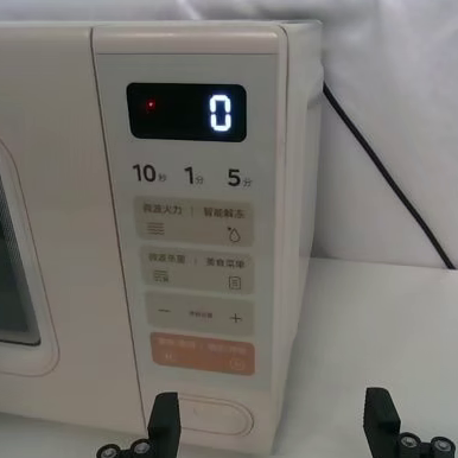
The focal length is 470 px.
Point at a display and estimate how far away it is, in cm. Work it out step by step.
Location: (167, 110)
Edge pixels: (128, 110), (244, 113)
Size in pixels = √((244 − 128)² + (113 − 110)²) = 116 px
Actual size ≈ 5.1 cm
Depth = focal length × actual size / size in pixels = 470 × 5.1 / 116 = 20.7 cm
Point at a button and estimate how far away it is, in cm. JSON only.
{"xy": [207, 415], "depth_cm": 27.9}
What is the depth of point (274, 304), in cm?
23.4
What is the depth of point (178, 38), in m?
0.188
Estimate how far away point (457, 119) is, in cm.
44.9
